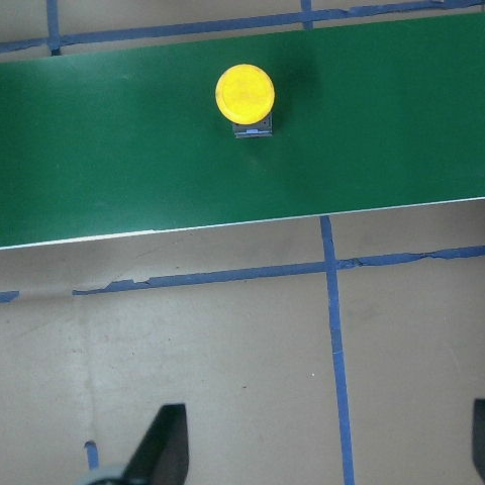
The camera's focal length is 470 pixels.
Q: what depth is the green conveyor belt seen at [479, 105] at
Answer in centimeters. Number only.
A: 38.0
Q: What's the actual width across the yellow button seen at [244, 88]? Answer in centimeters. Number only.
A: 4.1
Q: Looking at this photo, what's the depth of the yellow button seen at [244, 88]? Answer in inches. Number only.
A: 13.1
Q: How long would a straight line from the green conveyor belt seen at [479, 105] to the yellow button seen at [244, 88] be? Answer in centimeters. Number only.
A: 19.1
